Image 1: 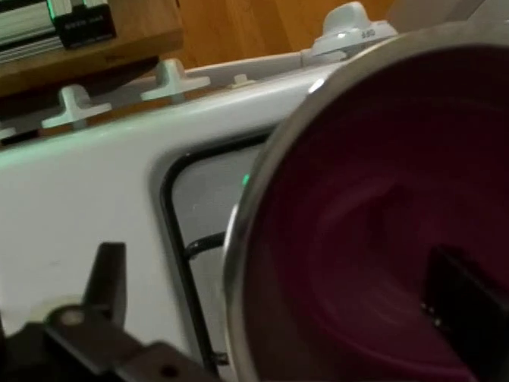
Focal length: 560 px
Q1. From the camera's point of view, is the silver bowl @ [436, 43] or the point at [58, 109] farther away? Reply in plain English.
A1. The point at [58, 109] lies farther out.

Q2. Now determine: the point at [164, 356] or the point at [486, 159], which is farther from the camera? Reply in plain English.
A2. the point at [486, 159]

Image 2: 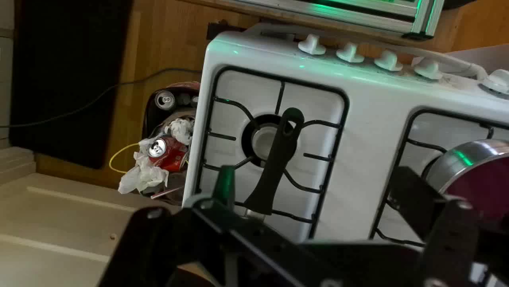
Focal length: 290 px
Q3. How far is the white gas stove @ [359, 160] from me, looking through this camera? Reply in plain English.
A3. Looks like 508 mm.

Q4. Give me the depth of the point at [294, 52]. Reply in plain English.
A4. Somewhere near 514 mm.

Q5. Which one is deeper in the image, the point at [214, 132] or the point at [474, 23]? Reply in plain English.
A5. The more distant is the point at [474, 23].

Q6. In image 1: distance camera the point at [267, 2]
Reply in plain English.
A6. Its depth is about 1194 mm.

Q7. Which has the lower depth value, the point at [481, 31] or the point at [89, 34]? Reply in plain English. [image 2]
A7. The point at [481, 31] is the nearer one.

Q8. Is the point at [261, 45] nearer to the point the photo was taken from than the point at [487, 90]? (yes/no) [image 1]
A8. no

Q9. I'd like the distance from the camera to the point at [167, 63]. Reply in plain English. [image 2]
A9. Roughly 1477 mm from the viewpoint.

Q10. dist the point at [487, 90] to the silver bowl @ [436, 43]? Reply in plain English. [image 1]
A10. roughly 44 mm

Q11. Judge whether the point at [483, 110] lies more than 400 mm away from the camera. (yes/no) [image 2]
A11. yes

